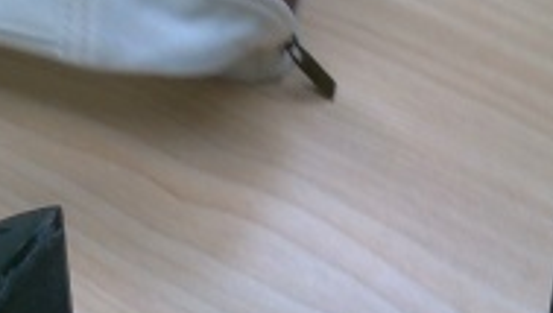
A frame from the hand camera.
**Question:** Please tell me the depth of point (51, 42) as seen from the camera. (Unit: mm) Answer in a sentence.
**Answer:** In this image, the depth of point (51, 42) is roughly 179mm.

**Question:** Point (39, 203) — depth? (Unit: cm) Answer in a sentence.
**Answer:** Point (39, 203) has a depth from the camera of 22.0cm.

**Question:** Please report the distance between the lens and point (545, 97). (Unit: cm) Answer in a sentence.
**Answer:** Measured from the camera, point (545, 97) is 26.9cm away.

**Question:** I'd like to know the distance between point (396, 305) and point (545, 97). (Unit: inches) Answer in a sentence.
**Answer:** As the crow flies, point (396, 305) to point (545, 97) is 4.7in.

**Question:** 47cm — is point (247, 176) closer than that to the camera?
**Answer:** yes

